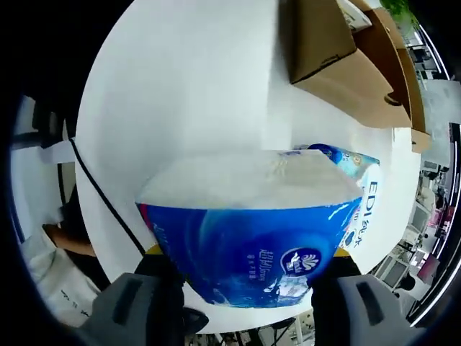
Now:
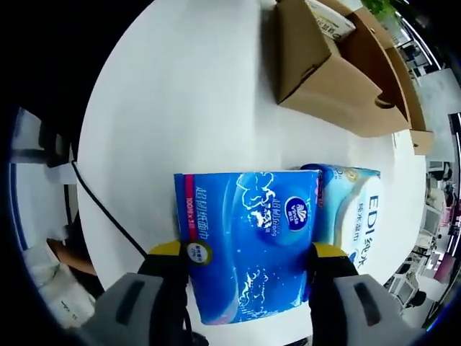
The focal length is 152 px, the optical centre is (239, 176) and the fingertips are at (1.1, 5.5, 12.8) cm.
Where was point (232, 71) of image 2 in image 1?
[248, 45]
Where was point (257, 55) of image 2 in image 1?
[274, 33]
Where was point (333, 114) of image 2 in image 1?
[343, 101]
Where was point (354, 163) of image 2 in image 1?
[356, 149]
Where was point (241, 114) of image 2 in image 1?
[255, 89]
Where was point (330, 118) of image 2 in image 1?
[339, 104]
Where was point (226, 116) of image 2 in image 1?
[240, 88]
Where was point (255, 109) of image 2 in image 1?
[269, 83]
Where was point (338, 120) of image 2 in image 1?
[346, 107]
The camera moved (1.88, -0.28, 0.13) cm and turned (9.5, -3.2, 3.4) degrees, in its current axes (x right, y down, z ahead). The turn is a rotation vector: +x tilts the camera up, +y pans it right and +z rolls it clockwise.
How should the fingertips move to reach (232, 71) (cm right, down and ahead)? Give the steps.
In image 1: (248, 45)
Lens distortion: too large to triangulate
Depth by eye: about 14.2 cm
Right of the camera: about -0.9 cm
Down from the camera: about -11.8 cm
Offset = (right, down, depth) - fingertips = (-0.9, -11.8, 14.2) - (1.1, 5.5, 12.8) = (-2.0, -17.3, 1.4) cm
Between the fingers? no
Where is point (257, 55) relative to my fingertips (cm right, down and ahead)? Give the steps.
In image 1: (274, 33)
Lens distortion: too large to triangulate
Depth by eye: about 14.7 cm
Right of the camera: about 2.2 cm
Down from the camera: about -15.2 cm
Offset = (right, down, depth) - fingertips = (2.2, -15.2, 14.7) - (1.1, 5.5, 12.8) = (1.1, -20.7, 1.9) cm
Between the fingers? no
